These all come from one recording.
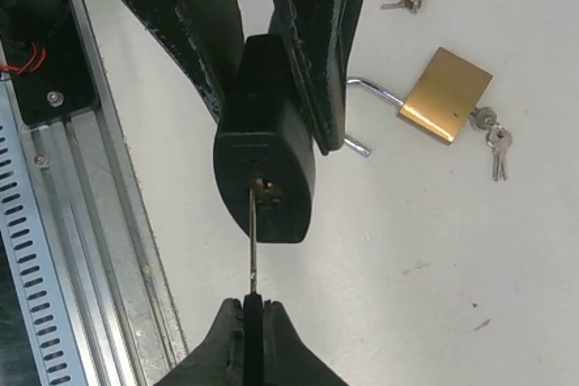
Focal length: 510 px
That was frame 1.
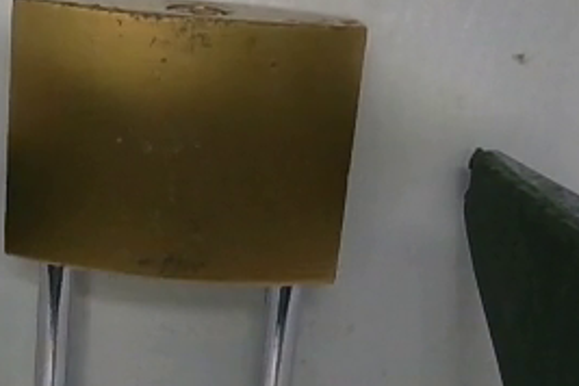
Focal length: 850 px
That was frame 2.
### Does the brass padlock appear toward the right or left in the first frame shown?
right

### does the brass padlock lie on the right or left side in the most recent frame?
left

